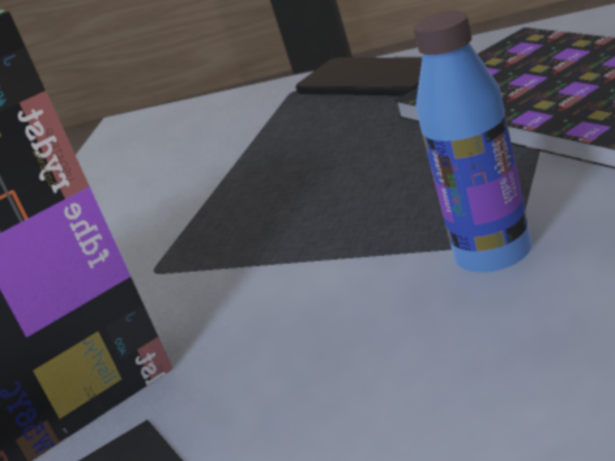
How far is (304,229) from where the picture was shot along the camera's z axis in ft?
2.261

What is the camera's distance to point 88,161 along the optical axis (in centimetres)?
93.7

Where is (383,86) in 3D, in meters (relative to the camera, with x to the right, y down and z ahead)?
(0.067, -0.127, 0.863)

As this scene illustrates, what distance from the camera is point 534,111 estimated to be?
2.331ft

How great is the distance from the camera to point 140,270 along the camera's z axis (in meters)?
0.708

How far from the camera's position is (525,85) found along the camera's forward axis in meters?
0.757

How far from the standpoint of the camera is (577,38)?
0.811 m

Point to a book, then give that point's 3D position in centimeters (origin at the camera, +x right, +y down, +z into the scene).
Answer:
[603, 92], at (21.8, -10.2, 70.5)

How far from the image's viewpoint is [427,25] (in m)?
0.525

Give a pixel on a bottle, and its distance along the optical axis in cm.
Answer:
[469,148], 53.4 cm

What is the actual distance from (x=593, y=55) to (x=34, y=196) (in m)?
0.466

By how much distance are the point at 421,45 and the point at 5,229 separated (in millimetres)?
235

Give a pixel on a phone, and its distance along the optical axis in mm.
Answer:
[363,76], 901 mm

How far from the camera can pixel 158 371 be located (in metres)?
0.577

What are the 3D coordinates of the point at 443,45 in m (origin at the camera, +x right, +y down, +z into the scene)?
(0.072, -0.098, 0.517)

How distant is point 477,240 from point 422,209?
10.4 cm
